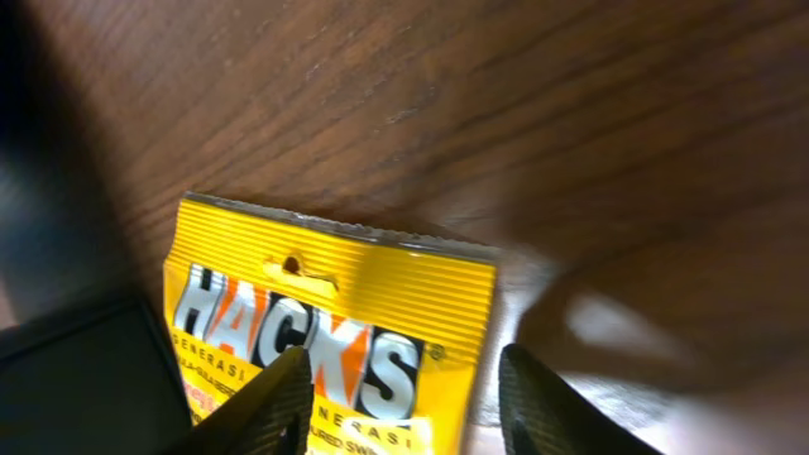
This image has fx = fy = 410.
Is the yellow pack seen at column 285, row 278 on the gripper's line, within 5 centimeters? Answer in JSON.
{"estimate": true}
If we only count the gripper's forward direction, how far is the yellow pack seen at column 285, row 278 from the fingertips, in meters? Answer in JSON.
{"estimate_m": 0.027}
